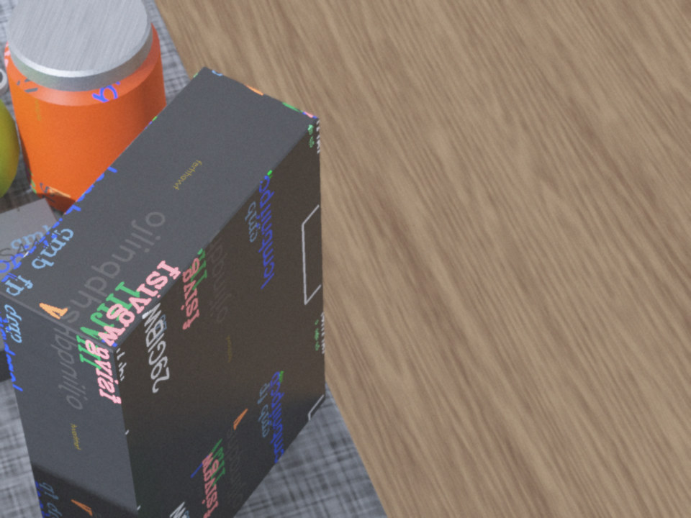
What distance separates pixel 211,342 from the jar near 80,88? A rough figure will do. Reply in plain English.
A string stretched from pixel 211,342 to the jar near 80,88 would measure 0.22 m.
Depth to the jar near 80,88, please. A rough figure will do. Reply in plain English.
The z-distance from the camera to the jar near 80,88 is 1.07 m.
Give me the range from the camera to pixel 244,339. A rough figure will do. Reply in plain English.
The depth of pixel 244,339 is 0.94 m.
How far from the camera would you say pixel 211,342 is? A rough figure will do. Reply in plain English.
The depth of pixel 211,342 is 0.91 m.
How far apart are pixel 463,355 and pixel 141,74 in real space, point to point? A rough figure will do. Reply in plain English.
The distance separating pixel 463,355 and pixel 141,74 is roughly 0.98 m.
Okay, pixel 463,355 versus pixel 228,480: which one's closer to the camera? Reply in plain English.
Measured from the camera, the closer of pixel 463,355 and pixel 228,480 is pixel 228,480.
